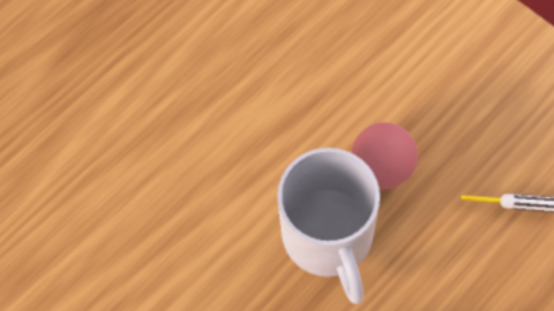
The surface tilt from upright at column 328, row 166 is 0°.
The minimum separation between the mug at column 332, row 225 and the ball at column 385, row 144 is 0.9 cm.
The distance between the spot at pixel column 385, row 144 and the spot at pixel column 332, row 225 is 8.7 cm.
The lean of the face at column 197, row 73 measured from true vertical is 90°.
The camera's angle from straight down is 21°.
